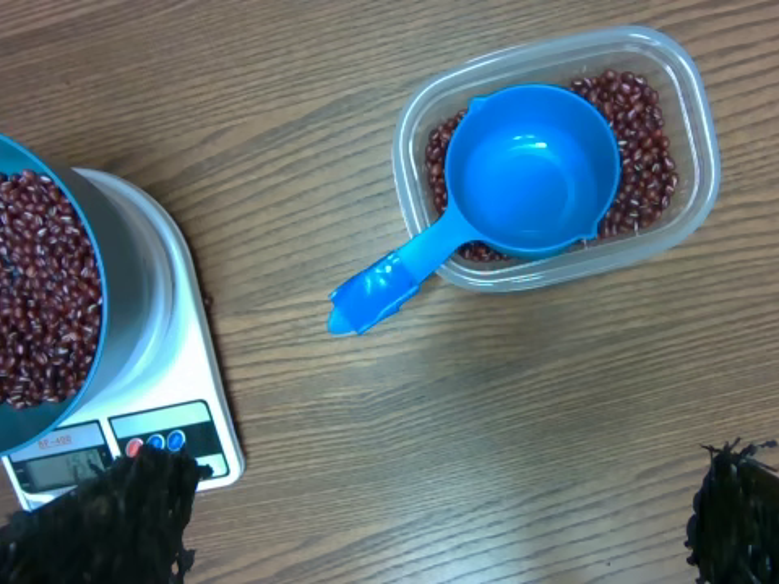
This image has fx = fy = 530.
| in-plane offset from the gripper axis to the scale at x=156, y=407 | left by 18.9 centimetres; down by 13.7 centimetres |
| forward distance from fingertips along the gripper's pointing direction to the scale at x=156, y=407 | 20.0 centimetres |
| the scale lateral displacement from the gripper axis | left by 18.9 centimetres |
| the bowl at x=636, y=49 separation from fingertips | 24.8 centimetres |
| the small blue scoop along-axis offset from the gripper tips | 23.6 centimetres |
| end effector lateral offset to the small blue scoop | right by 4.6 centimetres |
